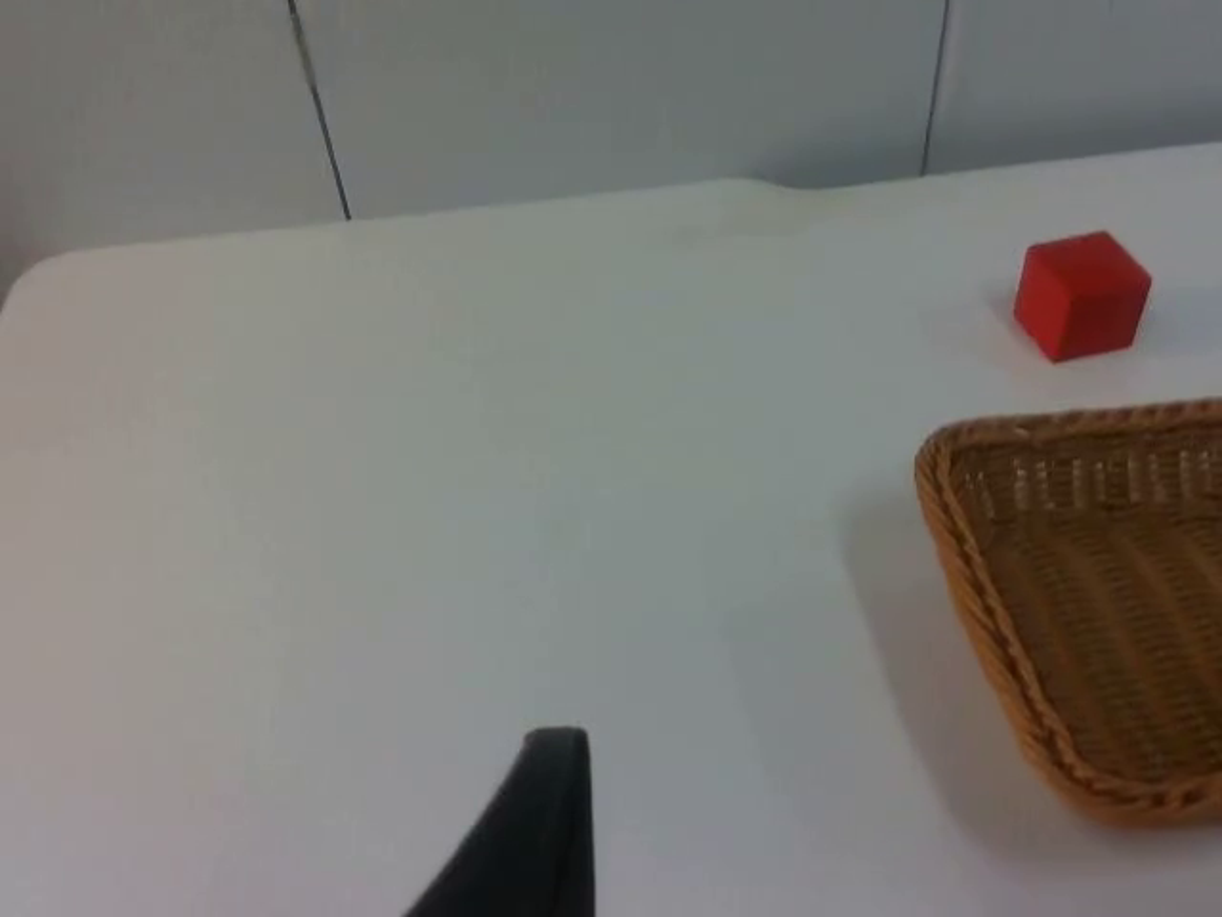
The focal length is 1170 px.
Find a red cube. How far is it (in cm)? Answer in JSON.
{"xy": [1083, 291], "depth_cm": 62.5}
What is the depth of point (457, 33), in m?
0.72
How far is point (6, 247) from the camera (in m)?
0.79
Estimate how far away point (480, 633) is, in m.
0.53
